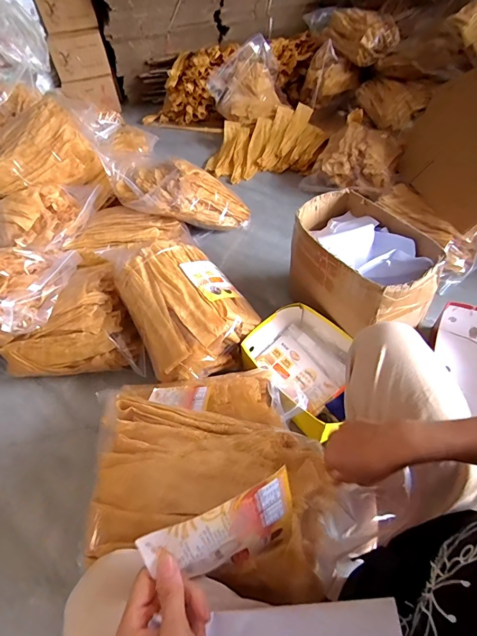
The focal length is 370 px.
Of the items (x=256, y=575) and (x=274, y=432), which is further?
(x=274, y=432)

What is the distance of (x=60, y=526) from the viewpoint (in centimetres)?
80.4

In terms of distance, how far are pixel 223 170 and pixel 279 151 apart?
10.09 inches

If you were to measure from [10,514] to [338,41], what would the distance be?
6.924 feet

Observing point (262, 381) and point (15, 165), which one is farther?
point (15, 165)

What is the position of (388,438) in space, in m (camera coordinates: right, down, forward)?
(0.168, 0.136, 0.415)

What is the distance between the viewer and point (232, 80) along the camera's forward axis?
1748 millimetres

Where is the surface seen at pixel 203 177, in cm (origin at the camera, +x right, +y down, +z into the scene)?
(-11.7, -46.8, 123.2)

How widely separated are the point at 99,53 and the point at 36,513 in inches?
82.92

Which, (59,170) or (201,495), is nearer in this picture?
(201,495)

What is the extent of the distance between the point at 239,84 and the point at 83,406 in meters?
1.599

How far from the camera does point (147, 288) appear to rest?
2.866ft

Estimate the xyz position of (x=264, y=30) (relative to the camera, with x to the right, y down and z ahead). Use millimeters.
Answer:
(144, -1576, 2029)

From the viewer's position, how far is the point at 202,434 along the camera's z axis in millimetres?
591

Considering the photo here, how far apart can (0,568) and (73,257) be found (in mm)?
755

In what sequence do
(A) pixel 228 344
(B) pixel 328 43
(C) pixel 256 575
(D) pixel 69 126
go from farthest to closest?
(B) pixel 328 43, (D) pixel 69 126, (A) pixel 228 344, (C) pixel 256 575

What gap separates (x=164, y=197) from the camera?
1167mm

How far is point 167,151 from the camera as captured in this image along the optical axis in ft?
5.784

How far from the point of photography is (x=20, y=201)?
114.0 cm

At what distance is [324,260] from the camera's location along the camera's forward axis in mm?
854

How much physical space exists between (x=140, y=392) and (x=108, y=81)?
192.1 centimetres

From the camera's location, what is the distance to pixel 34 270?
39.03 inches

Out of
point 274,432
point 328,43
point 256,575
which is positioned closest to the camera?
point 256,575
